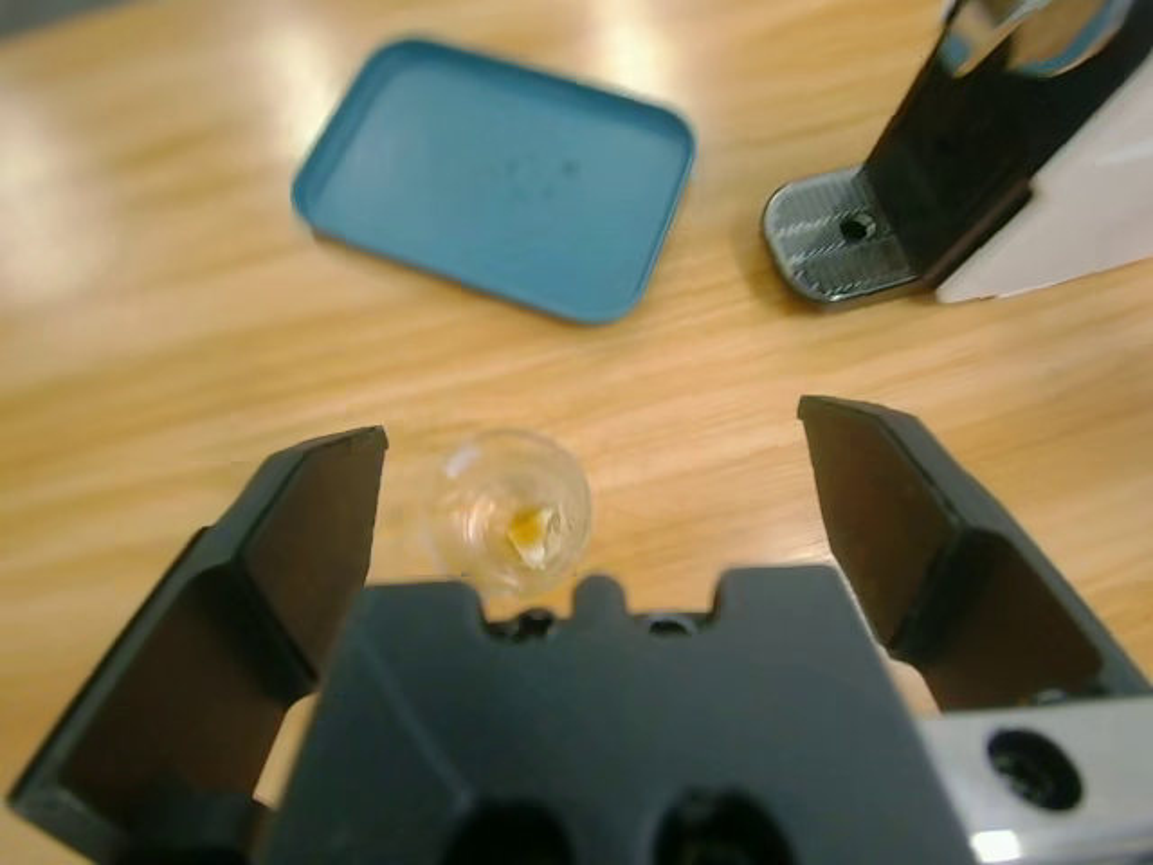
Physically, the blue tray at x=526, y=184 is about 241 mm in length.
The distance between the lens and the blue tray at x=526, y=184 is 357 mm.
